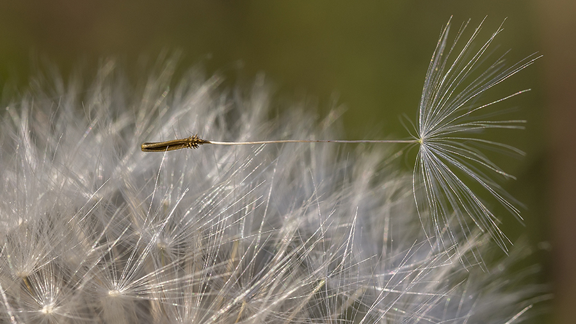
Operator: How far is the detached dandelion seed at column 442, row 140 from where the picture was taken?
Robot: The distance between the lens and the detached dandelion seed at column 442, row 140 is 32 millimeters.
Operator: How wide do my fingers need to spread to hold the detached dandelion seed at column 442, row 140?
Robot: Side to side, the width of the detached dandelion seed at column 442, row 140 is about 11 millimeters.
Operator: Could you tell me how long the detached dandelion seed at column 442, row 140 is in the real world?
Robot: The span of the detached dandelion seed at column 442, row 140 along its longest direction is 18 millimeters.
